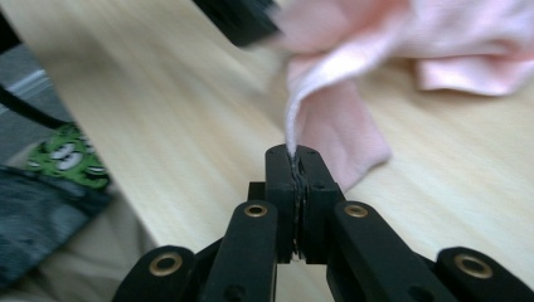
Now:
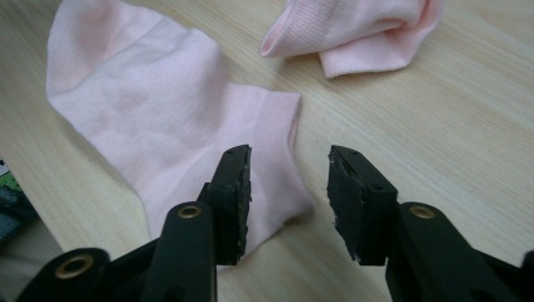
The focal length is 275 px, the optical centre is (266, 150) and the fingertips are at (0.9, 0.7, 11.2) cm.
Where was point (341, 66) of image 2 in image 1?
[445, 80]
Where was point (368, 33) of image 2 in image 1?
[476, 52]
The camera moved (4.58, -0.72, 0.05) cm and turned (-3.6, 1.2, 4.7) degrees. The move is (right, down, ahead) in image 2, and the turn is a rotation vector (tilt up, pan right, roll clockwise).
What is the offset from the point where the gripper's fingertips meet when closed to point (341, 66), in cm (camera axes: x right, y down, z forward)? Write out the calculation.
Match in image 1: (445, 80)
Lens distortion: small
Corrected for the turn = (445, 80) rotated by (3.6, -1.2, -4.7) degrees = (433, 48)
Parallax in x = 433 − 341 = 92 px
Pixels from centre = 433 − 266 = 167 px
Depth = (focal length × move right − pixels from centre × move ahead) / parallax = (275 × 4.58 − 167 × 0.05) / 92 = (1259.5 − 8.35) / 92 = 1251.15 / 92 = 13.6 cm
Right of the camera = (x − centre x) × depth / focal length = (341 − 266) × 13.6 / 275 = 3.7 cm
Down from the camera = (y − centre y) × depth / focal length = (66 − 150) × 13.6 / 275 = -4.2 cm
Offset = (right, down, depth) − fingertips = (3.7, -4.2, 13.6) − (0.9, 0.7, 11.2) = (2.8, -4.9, 2.4) cm
If I closed now, would that point be between the fingertips? no
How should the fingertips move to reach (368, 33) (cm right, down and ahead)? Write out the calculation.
Match in image 1: (476, 52)
Lens distortion: small
Corrected for the turn = (476, 52) rotated by (3.6, -1.2, -4.7) degrees = (463, 17)
Parallax in x = 463 − 368 = 95 px
Pixels from centre = 463 − 266 = 197 px
Depth = (focal length × move right − pixels from centre × move ahead) / parallax = (275 × 4.58 − 197 × 0.05) / 95 = (1259.5 − 9.85) / 95 = 1249.65 / 95 = 13.2 cm
Right of the camera = (x − centre x) × depth / focal length = (368 − 266) × 13.2 / 275 = 4.9 cm
Down from the camera = (y − centre y) × depth / focal length = (33 − 150) × 13.2 / 275 = -5.6 cm
Offset = (right, down, depth) − fingertips = (4.9, -5.6, 13.2) − (0.9, 0.7, 11.2) = (4.0, -6.3, 2.0) cm
If I closed now, would that point be between the fingertips? no
